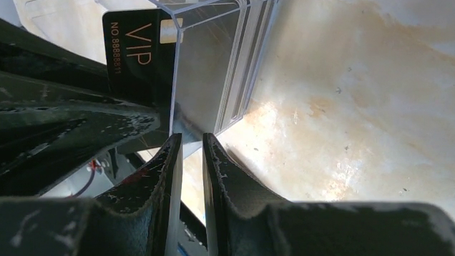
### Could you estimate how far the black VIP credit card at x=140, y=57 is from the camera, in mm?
~128 mm

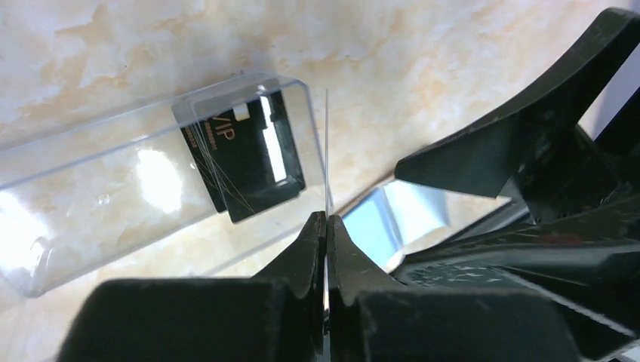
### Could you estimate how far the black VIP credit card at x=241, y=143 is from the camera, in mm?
~207 mm

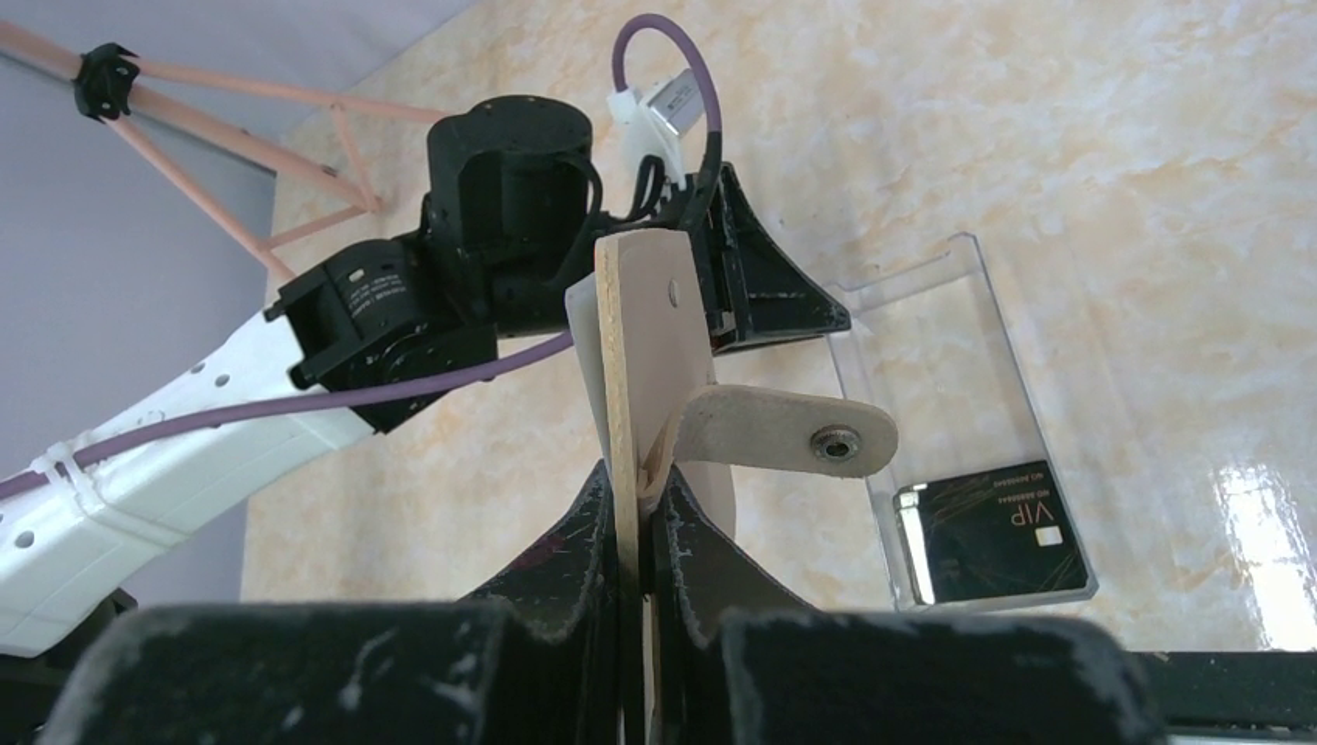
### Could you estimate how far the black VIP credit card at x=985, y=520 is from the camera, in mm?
~367 mm

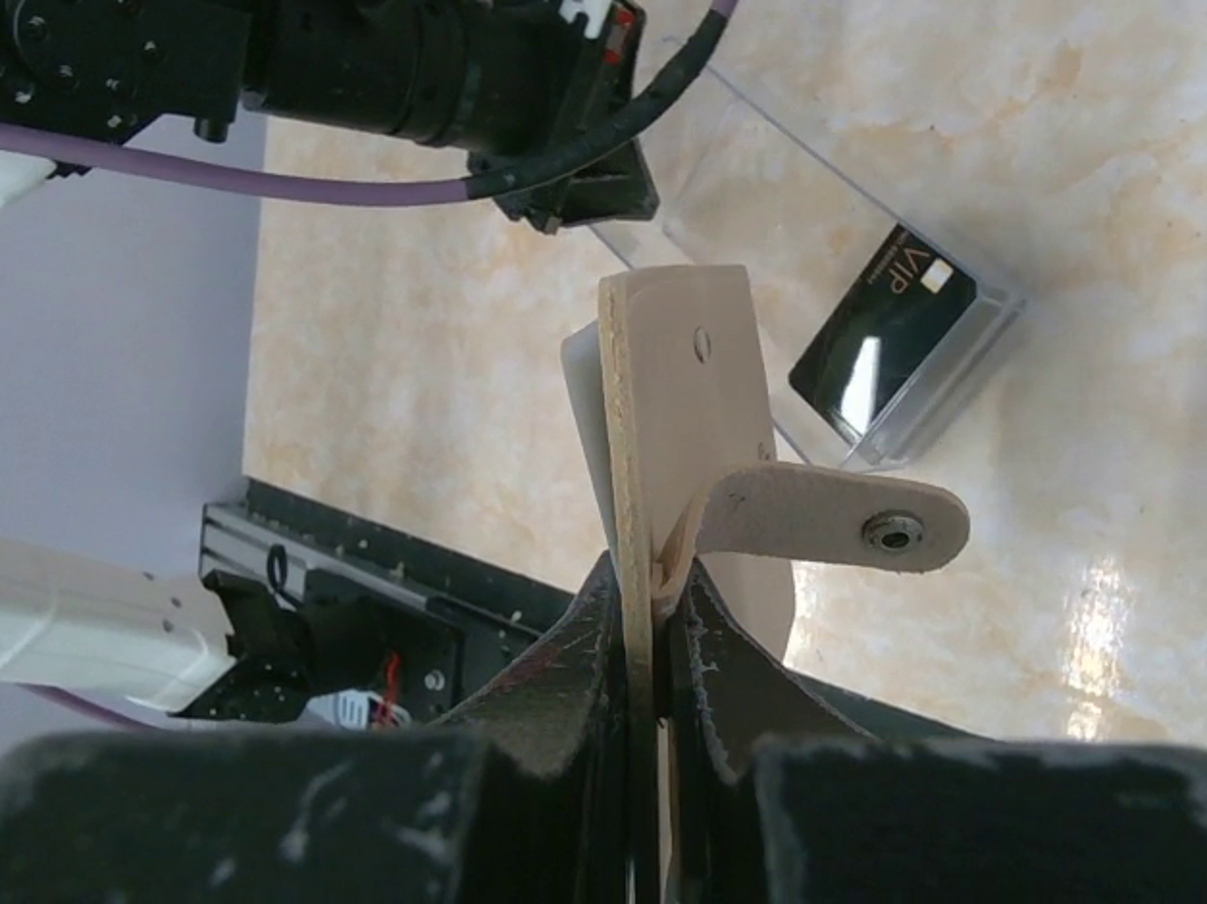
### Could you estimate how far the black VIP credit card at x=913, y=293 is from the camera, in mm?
~343 mm

